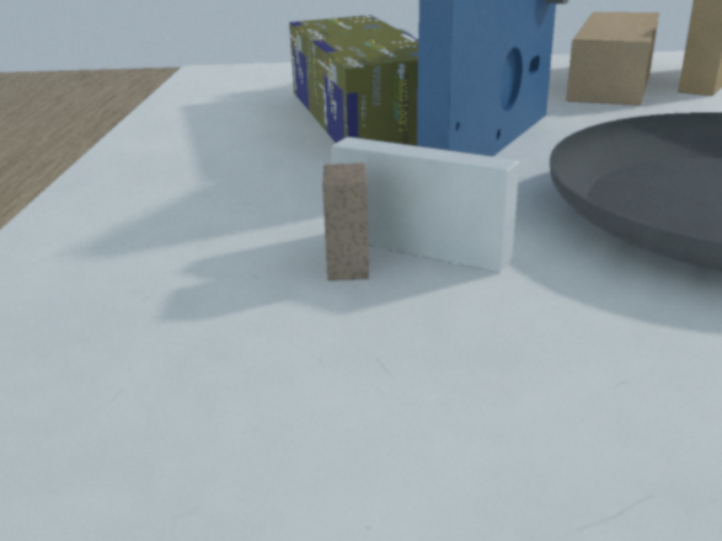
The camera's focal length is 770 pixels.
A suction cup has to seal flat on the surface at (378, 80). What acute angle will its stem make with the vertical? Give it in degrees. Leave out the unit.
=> 90
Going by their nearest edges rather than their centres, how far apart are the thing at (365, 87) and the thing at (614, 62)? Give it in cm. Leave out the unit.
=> 13.4
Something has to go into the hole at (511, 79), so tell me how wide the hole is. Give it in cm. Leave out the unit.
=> 4.3
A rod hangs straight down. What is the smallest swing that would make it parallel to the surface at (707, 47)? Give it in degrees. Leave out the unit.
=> 0
